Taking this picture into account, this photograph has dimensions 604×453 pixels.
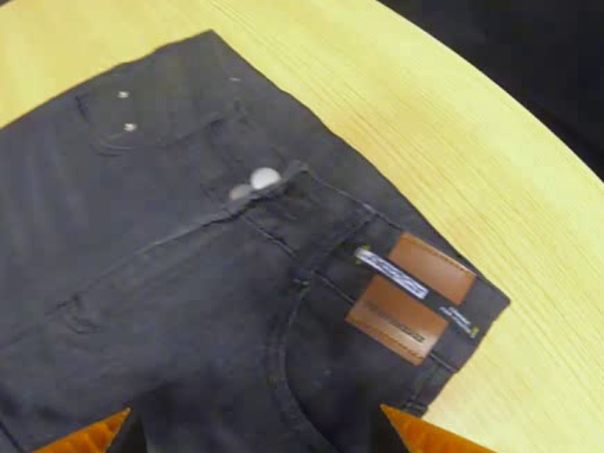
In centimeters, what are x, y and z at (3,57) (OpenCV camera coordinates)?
(-30.7, -20.7, 35.7)

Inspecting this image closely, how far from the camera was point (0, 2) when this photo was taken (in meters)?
0.398

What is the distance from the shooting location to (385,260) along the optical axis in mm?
218

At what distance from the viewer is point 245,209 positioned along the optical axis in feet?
0.802

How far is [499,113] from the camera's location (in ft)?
0.952

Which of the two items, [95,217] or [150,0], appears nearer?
[95,217]

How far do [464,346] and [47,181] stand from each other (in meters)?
0.282

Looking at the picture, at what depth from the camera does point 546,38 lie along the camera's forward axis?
63.2 cm

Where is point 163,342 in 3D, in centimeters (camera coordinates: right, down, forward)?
(-6.9, 6.7, 20.8)

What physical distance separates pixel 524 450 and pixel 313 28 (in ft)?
1.220

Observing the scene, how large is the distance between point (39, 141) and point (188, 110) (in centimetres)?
12.1

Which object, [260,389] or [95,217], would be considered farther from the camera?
[95,217]

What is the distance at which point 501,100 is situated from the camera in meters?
0.296

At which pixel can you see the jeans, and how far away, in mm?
[79,279], 228 mm

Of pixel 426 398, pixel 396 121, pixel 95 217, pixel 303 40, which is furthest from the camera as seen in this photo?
pixel 303 40

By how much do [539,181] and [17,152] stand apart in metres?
0.378

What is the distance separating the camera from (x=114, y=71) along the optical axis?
0.321 meters

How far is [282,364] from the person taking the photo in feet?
0.660
